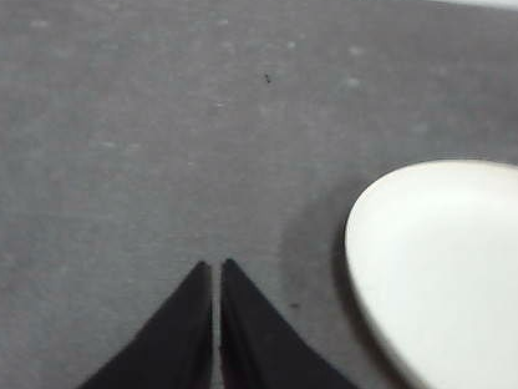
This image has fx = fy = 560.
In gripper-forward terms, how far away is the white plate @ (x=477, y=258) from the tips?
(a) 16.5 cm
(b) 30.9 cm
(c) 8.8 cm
(a) 16.5 cm
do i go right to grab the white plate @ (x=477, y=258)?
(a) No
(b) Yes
(b) Yes
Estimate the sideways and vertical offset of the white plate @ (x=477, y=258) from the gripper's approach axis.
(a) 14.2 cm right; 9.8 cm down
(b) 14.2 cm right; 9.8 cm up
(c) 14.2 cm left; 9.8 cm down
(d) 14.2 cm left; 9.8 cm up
(a) 14.2 cm right; 9.8 cm down
